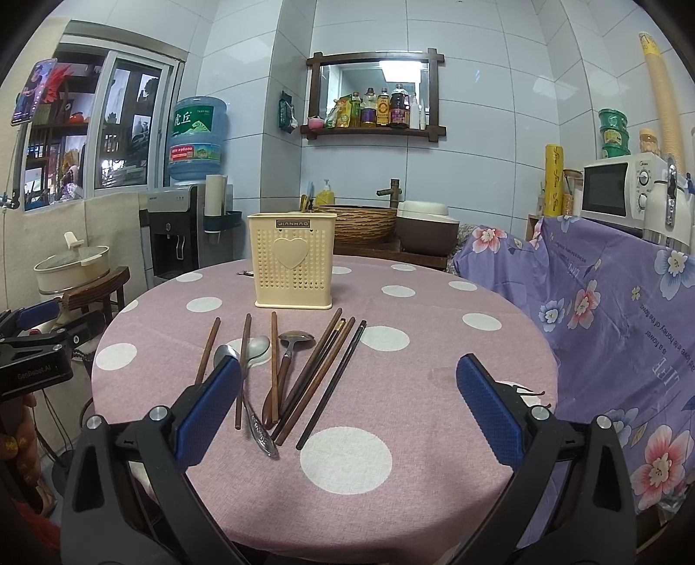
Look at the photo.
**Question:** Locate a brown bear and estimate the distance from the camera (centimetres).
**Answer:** I'd need a view that shows the brown bear, and this one doesn't.

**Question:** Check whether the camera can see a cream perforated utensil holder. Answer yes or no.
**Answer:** yes

